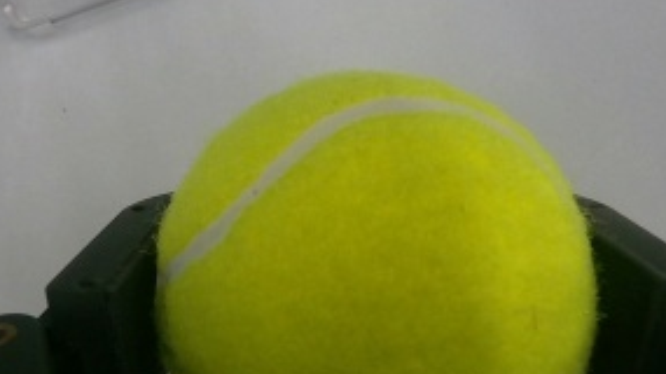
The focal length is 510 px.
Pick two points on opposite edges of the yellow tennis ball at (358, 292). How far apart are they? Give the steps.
True size: about 6.4 cm
Endpoints: (160, 292), (594, 292)
Size in the image = 594 - 160 = 434 px
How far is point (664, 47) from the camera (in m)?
0.143
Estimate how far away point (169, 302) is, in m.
0.075
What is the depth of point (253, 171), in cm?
7.1
